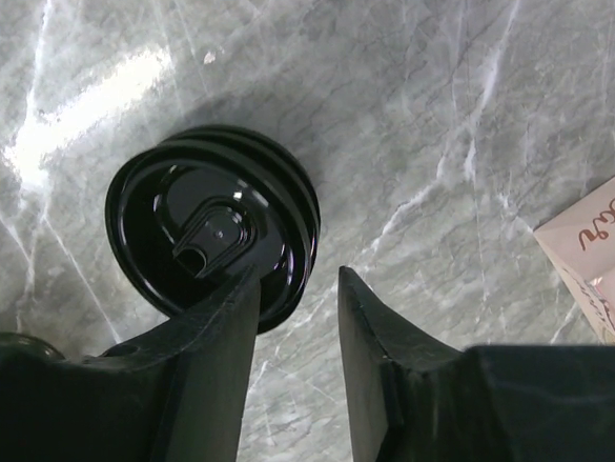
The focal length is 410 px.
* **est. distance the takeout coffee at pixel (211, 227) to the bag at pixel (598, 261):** 184 millimetres.
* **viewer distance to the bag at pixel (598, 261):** 196 millimetres.
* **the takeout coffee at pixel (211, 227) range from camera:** 183 millimetres.
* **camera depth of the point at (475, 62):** 190 millimetres.
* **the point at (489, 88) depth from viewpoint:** 197 millimetres.
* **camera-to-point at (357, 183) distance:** 215 millimetres.
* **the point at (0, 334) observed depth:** 238 millimetres.
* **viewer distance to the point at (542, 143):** 213 millimetres.
